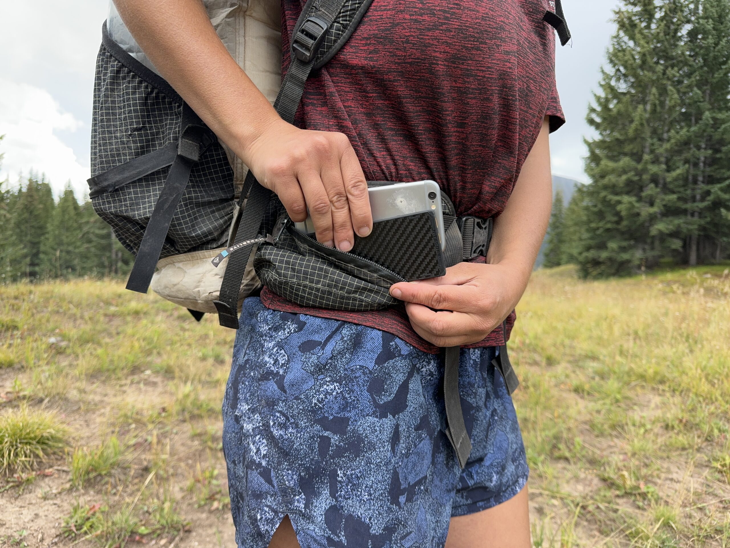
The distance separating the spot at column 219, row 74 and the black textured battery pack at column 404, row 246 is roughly 215 mm.
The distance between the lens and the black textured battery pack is 468 mm.
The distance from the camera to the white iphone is 459 mm.
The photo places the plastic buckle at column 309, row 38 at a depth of 442 mm.
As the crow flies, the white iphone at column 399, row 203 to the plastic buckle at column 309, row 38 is 160 mm.
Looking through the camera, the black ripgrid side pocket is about 504 mm away.
